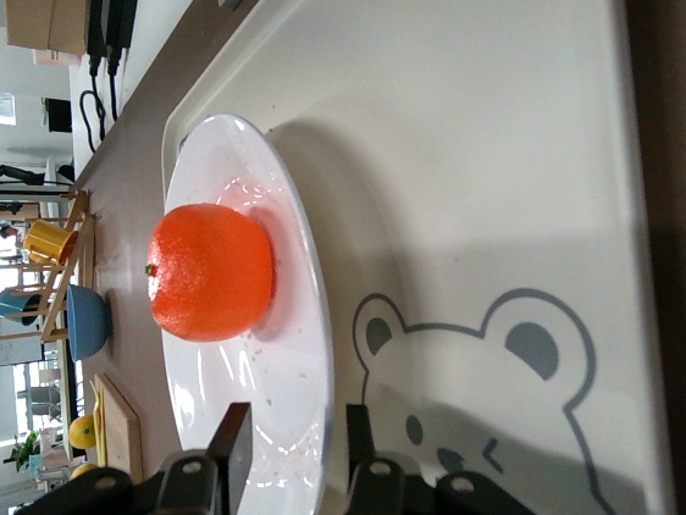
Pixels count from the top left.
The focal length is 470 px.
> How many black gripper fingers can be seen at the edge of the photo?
There are two black gripper fingers.
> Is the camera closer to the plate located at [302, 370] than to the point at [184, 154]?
yes
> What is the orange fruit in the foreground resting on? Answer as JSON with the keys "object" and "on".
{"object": "orange fruit", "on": "white plate"}
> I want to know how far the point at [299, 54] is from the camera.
Depth: 23.4 cm.
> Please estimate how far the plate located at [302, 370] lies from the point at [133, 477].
Approximately 54.9 cm.
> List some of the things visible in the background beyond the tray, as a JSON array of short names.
["blue bowl", "yellow cup", "wooden rack", "wooden board", "black cables", "cardboard box", "green plant"]
